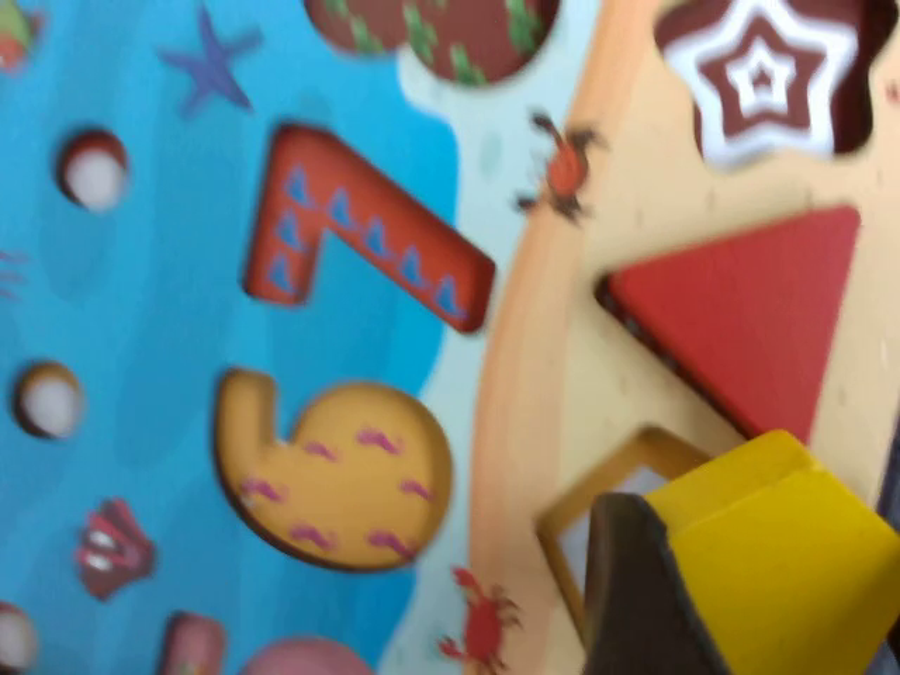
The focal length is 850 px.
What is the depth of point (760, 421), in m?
0.119
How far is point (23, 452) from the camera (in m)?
0.134
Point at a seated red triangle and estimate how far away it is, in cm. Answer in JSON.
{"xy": [741, 308], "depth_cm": 11.9}
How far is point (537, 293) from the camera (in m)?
0.126
